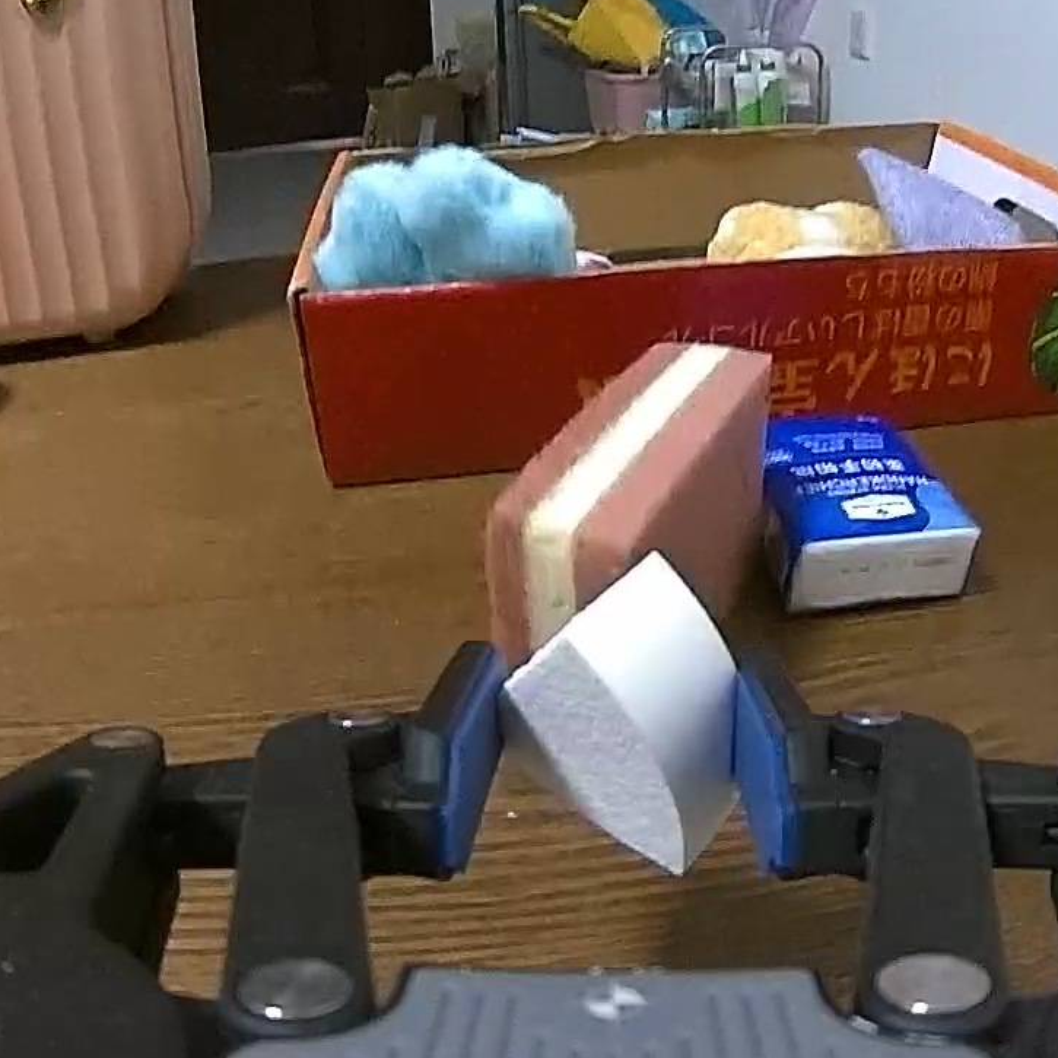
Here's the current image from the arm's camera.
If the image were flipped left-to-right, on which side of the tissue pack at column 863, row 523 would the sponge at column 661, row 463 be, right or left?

right

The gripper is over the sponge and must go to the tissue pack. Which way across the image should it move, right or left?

right

